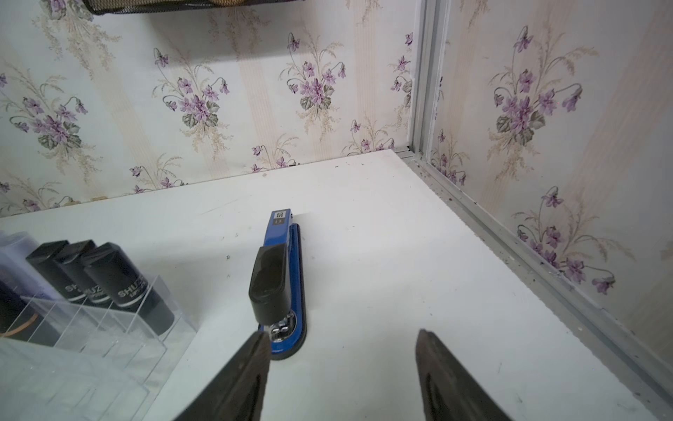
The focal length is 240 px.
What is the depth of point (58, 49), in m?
0.36
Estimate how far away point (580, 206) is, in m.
0.26
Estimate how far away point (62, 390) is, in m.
0.19
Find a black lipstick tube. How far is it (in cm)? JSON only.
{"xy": [110, 268], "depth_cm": 15.3}
